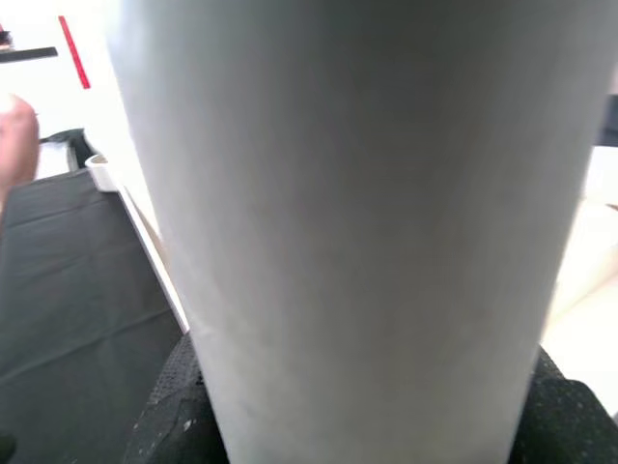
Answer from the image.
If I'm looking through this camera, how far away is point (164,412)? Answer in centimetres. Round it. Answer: 6 cm
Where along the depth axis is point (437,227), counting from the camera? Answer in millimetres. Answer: 44 mm
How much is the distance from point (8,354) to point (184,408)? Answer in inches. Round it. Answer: 12 in
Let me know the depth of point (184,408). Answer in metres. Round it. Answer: 0.06 m
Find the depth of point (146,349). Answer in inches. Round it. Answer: 10 in
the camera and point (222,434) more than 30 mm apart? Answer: yes
